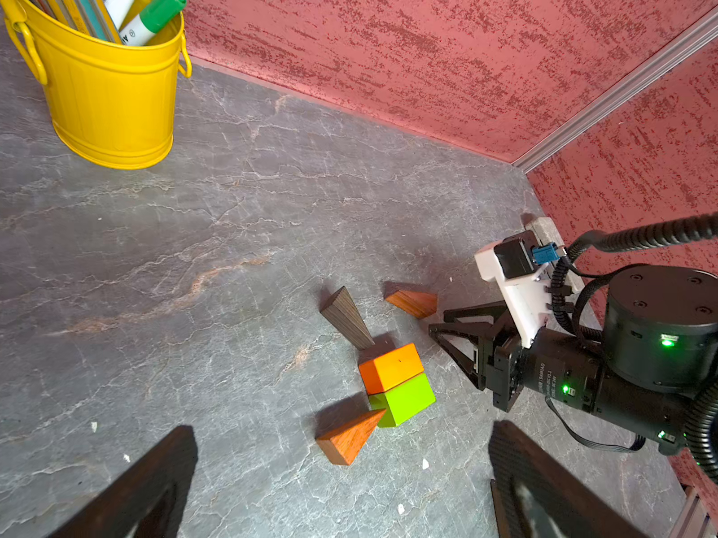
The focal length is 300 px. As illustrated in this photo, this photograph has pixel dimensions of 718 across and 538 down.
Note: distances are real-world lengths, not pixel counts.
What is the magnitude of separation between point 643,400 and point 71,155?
1.610ft

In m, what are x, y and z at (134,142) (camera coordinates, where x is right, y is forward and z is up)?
(-0.193, 0.249, 0.102)

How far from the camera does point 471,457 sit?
35.7cm

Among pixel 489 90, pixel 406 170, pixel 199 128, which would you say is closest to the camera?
pixel 199 128

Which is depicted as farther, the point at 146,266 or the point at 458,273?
the point at 458,273

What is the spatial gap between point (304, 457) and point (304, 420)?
27 mm

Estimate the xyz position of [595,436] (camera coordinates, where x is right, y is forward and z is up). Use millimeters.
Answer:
(384, 515, -255)

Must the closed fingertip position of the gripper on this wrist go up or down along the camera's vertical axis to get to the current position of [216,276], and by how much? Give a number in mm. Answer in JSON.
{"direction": "up", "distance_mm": 43}

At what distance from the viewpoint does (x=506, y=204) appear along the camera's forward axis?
68.5 centimetres

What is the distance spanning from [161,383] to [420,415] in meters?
0.257

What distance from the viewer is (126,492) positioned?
0.215 ft

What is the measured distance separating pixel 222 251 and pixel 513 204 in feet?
2.135

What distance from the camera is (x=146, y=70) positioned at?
0.675 ft

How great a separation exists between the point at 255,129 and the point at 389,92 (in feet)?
0.869

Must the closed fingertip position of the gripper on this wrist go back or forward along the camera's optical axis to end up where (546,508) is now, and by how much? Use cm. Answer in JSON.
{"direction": "back", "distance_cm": 2.2}

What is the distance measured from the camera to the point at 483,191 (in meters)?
0.647

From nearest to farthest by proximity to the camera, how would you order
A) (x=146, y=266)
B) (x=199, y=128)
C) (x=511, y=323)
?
1. (x=146, y=266)
2. (x=511, y=323)
3. (x=199, y=128)

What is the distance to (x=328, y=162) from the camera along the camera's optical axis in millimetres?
423

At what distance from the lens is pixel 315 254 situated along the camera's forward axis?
0.348m

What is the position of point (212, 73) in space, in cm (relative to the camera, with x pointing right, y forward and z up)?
(-18.5, 36.7, 22.9)

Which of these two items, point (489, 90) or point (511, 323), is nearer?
point (511, 323)

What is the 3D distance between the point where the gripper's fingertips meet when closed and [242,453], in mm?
184

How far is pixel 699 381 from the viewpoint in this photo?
0.684ft

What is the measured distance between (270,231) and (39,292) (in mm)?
188

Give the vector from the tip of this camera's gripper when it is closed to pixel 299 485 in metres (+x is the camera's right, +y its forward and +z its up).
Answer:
(-0.045, 0.152, -0.117)

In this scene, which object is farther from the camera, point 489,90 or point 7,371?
point 489,90

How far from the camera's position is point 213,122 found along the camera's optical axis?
0.341 meters
